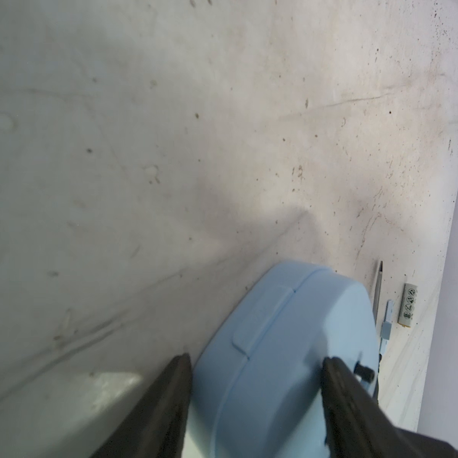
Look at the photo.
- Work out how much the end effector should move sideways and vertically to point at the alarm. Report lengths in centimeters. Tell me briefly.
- Approximately 0.6 cm right and 1.2 cm up.
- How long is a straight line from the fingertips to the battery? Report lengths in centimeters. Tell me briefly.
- 29.0 cm away.
